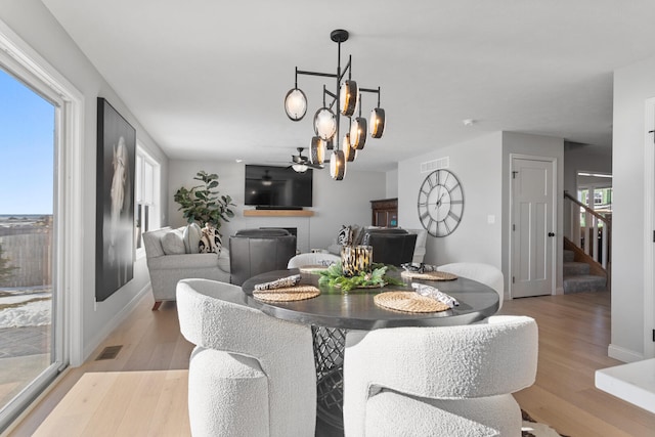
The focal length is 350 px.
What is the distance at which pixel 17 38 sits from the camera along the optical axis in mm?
1767

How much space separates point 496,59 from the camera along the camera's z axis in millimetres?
2676

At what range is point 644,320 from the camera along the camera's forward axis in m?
2.61

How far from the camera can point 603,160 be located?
23.2 ft

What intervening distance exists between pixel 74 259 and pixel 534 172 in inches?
212

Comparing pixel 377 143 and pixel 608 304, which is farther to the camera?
pixel 377 143

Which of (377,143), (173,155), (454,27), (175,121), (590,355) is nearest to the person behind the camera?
(454,27)

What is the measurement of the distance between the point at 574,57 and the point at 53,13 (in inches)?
138

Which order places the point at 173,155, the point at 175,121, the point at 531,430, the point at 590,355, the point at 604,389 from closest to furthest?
the point at 604,389, the point at 531,430, the point at 590,355, the point at 175,121, the point at 173,155

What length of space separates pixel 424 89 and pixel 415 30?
3.62 feet

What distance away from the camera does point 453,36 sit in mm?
2336

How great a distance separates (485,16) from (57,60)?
2641 millimetres

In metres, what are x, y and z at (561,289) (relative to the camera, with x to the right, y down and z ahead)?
(3.39, 1.02, 5.13)

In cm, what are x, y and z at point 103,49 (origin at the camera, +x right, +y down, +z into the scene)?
(-162, -123, 257)

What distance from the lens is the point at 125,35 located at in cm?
237

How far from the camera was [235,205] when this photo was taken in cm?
790

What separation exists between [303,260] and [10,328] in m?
1.70

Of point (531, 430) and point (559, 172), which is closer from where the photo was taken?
point (531, 430)

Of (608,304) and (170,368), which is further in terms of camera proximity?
(608,304)

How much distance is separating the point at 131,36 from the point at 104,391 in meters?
2.29

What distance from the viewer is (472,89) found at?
3.29 m

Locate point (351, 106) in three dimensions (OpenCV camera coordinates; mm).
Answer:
(131, -607, 1928)

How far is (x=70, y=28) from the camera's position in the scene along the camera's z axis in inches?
89.7
